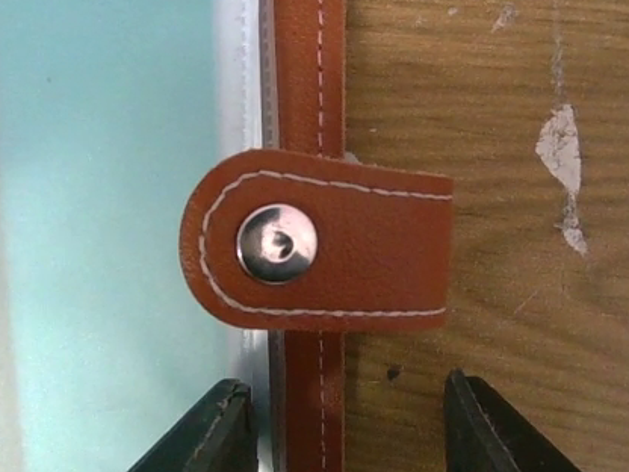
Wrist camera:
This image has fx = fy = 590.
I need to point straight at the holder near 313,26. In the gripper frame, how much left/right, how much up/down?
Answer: left 0.006 meters; up 0.057 meters
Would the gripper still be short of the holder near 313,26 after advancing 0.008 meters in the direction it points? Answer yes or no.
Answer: yes
